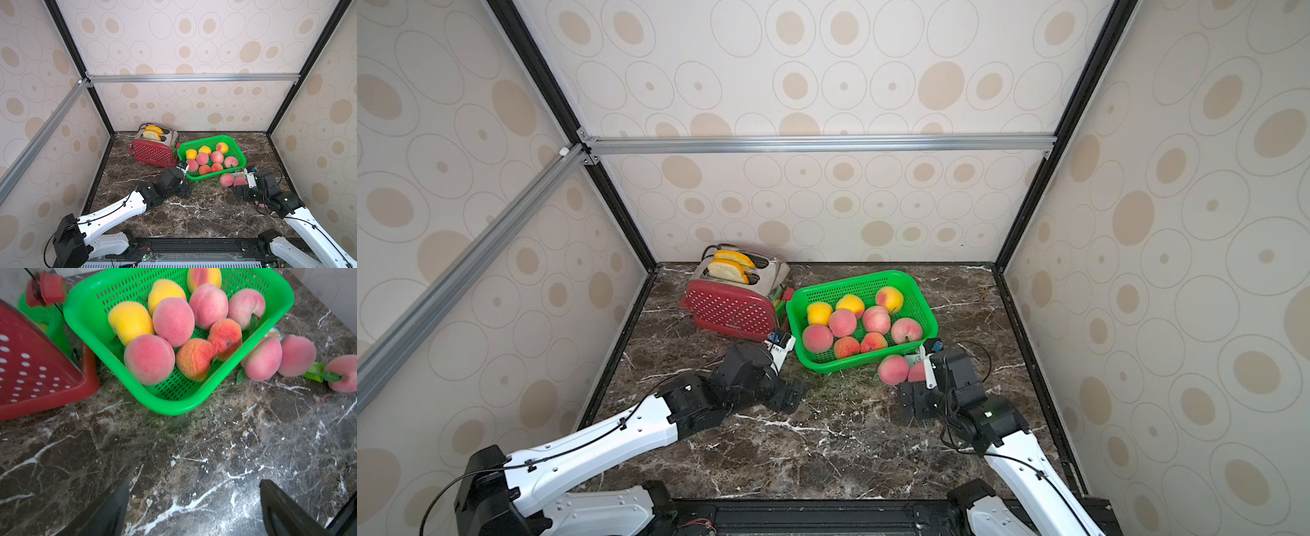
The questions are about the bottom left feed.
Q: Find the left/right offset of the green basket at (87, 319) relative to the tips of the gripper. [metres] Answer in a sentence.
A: To line the gripper up with the green basket at (87, 319), it needs to move 0.171 m left.
